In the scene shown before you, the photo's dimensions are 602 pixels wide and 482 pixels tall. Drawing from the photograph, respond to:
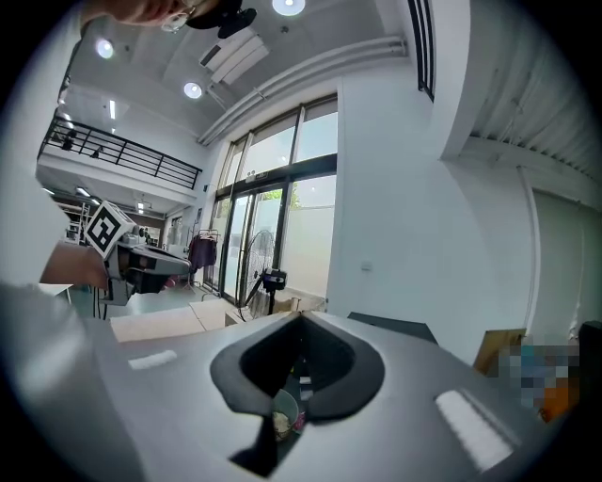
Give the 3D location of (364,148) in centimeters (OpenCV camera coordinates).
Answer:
(71.4, -103.5, 132.8)

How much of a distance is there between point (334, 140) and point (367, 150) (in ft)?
2.472

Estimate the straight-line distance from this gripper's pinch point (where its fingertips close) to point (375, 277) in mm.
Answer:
1297

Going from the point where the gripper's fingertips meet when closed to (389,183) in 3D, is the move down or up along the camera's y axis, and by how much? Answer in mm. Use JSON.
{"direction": "up", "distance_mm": 618}

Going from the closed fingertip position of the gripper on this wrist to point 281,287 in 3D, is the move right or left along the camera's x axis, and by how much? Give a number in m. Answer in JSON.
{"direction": "left", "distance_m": 0.130}

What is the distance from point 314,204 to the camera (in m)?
1.922

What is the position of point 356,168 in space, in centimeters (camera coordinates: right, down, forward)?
(60.8, -77.8, 136.0)

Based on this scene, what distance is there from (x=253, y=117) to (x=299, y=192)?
243.9 cm

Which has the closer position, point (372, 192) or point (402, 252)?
point (402, 252)

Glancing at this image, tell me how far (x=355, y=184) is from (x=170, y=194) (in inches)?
175.95

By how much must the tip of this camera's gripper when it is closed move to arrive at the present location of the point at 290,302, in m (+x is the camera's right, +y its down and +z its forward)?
(-0.106, 0.673, 1.534)

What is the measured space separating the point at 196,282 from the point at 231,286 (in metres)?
1.272

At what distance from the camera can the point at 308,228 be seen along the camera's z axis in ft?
6.305

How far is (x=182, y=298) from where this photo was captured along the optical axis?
7.314 feet

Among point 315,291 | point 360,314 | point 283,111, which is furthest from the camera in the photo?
point 283,111

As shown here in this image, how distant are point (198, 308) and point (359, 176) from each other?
3109mm

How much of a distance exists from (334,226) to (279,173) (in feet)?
4.552

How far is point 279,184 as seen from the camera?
225.6cm

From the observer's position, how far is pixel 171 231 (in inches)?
140.71

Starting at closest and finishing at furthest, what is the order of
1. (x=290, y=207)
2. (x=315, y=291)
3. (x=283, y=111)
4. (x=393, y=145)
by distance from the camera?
(x=393, y=145) < (x=315, y=291) < (x=290, y=207) < (x=283, y=111)

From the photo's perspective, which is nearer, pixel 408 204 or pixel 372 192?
pixel 408 204

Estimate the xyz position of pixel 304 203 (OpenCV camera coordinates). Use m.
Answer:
(0.067, -0.554, 2.015)

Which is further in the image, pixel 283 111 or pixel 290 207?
pixel 283 111

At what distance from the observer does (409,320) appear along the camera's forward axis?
37.85 inches

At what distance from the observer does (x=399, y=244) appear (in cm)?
109.8

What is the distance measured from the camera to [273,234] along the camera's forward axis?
87.55 inches

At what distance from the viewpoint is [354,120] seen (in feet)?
4.640
